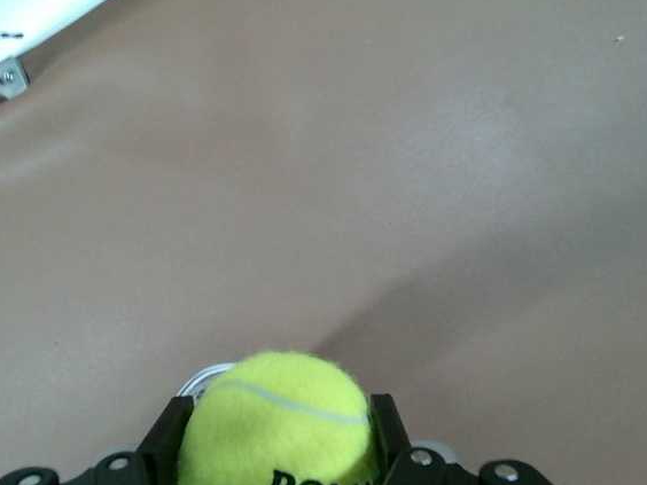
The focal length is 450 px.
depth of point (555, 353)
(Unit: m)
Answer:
0.402 metres
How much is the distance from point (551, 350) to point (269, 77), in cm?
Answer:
36.3 centimetres
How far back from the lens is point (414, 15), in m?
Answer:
0.420 metres
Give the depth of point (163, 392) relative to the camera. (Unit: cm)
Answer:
41.5 centimetres
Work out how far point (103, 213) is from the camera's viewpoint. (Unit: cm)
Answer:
42.3 centimetres
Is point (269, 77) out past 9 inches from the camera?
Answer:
yep
